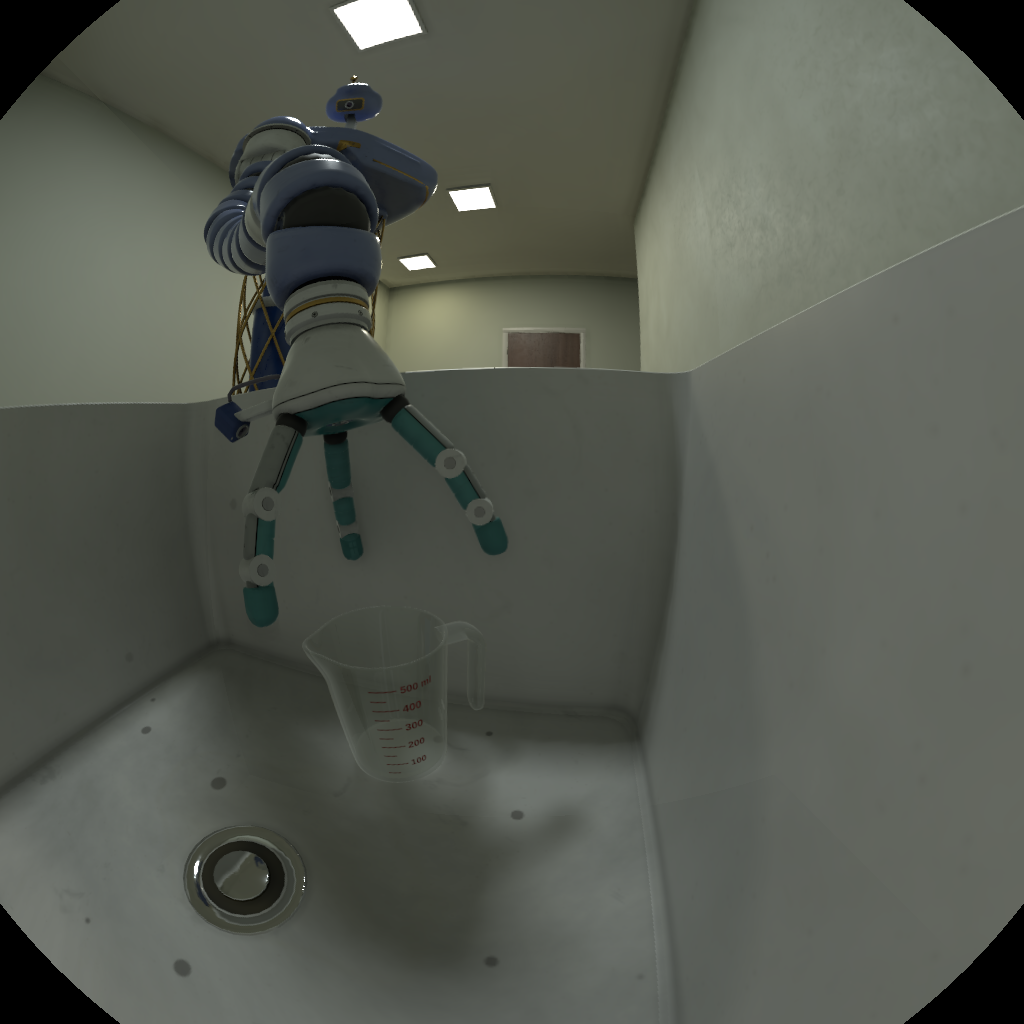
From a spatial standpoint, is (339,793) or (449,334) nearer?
(339,793)

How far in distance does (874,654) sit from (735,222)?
142.4 cm

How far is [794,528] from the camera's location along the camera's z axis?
12.4cm

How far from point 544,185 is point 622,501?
2.908 m

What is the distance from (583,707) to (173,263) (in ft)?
8.784

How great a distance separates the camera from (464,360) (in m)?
4.051

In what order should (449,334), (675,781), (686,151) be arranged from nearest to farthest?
(675,781) → (686,151) → (449,334)

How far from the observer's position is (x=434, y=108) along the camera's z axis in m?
1.248

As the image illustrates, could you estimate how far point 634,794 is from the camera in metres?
0.227

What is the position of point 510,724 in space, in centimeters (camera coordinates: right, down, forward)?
(-0.1, 19.3, 31.7)

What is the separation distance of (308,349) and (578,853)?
0.351 m

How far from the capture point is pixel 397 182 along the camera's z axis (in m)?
0.760

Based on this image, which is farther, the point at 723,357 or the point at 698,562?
the point at 698,562

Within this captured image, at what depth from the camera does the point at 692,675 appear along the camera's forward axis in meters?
0.207

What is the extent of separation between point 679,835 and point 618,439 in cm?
28.7

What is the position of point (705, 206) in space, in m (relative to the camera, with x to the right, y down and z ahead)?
(0.770, -1.216, 1.072)

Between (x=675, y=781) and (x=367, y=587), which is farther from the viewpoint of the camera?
(x=367, y=587)

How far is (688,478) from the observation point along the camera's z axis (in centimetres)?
26.7

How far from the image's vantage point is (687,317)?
60.16 inches

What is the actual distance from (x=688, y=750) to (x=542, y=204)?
3.306 metres

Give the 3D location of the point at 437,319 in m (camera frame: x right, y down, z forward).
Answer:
(-0.848, -2.192, 4.001)

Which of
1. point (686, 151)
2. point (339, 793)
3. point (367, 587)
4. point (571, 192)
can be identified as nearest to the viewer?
point (339, 793)

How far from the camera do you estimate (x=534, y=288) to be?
3797 mm
